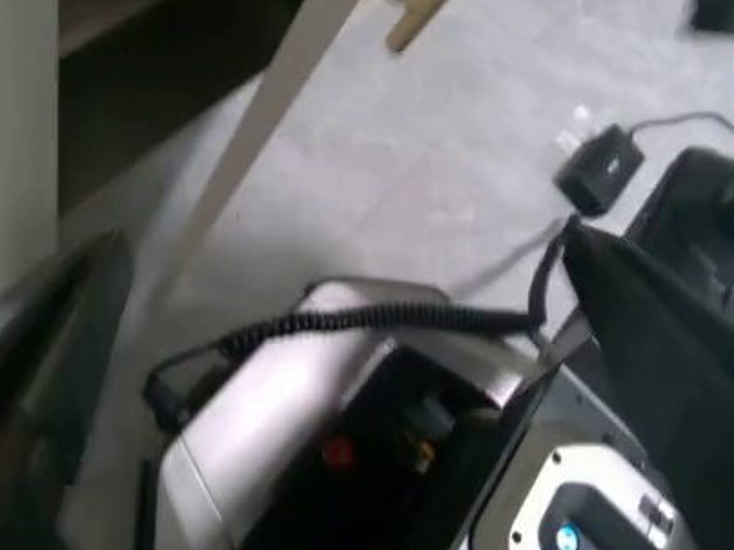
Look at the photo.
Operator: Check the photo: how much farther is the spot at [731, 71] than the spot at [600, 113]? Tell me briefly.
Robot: The range offset of the spot at [731, 71] beyond the spot at [600, 113] is 32.6 cm.
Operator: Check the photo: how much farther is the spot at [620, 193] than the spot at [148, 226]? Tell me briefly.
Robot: The range offset of the spot at [620, 193] beyond the spot at [148, 226] is 35.7 cm.
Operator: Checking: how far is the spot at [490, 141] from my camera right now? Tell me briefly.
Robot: The spot at [490, 141] sits 105.7 cm from the camera.
